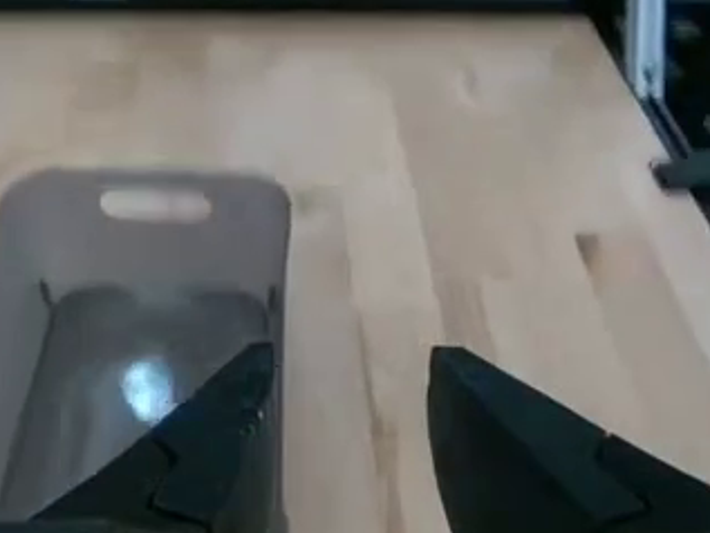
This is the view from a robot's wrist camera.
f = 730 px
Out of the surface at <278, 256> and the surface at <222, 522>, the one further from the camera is the surface at <278, 256>.
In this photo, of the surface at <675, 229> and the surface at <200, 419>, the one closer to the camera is the surface at <200, 419>.
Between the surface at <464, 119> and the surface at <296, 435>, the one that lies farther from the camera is the surface at <464, 119>.
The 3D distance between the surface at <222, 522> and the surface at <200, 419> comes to 0.7 in.
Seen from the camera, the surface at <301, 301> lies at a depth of 16.1 in.
